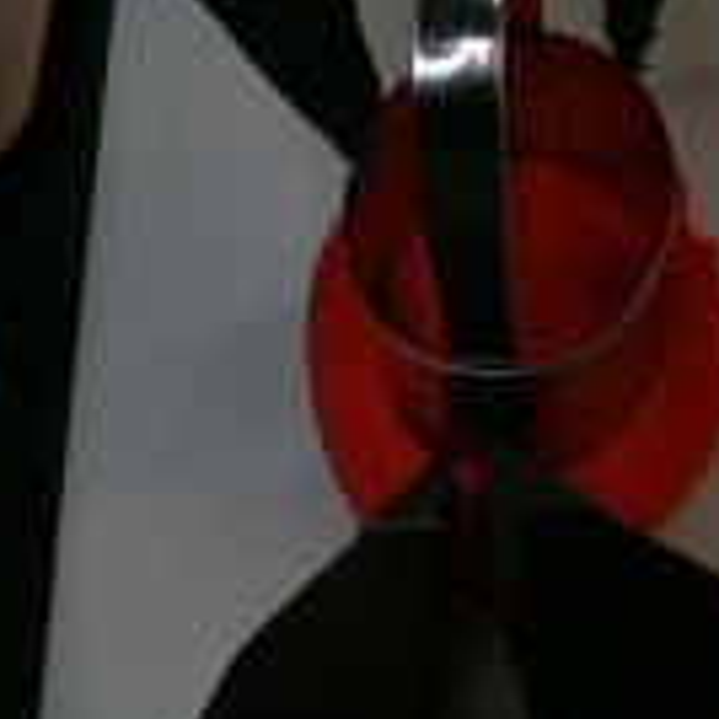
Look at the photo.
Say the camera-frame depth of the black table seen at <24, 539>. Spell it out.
Eighteen centimetres
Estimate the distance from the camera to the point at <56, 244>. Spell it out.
Twenty-one centimetres
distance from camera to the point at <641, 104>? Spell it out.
Thirteen centimetres
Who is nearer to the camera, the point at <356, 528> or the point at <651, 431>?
The point at <651, 431>
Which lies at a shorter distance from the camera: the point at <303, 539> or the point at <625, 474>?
The point at <625, 474>
